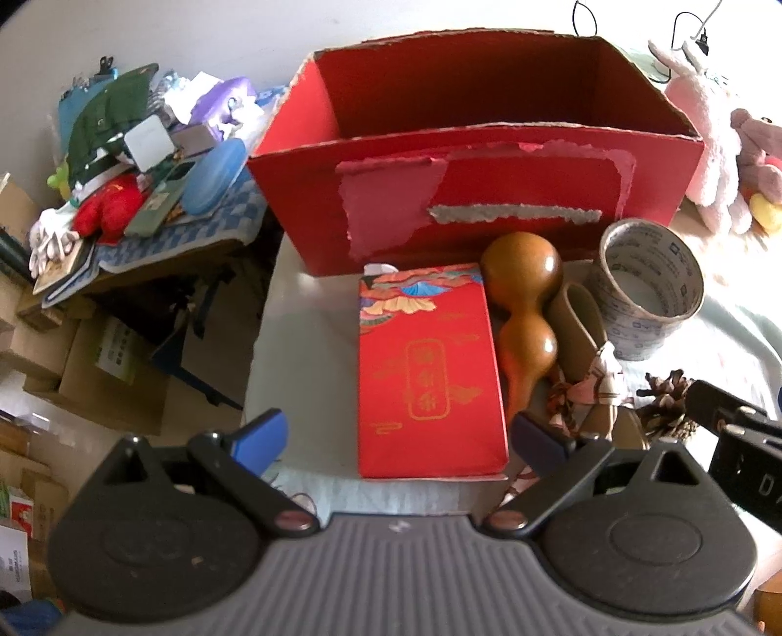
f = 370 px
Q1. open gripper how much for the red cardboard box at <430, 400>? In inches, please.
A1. about 3.1 inches

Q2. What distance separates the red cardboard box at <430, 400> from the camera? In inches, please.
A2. about 7.8 inches

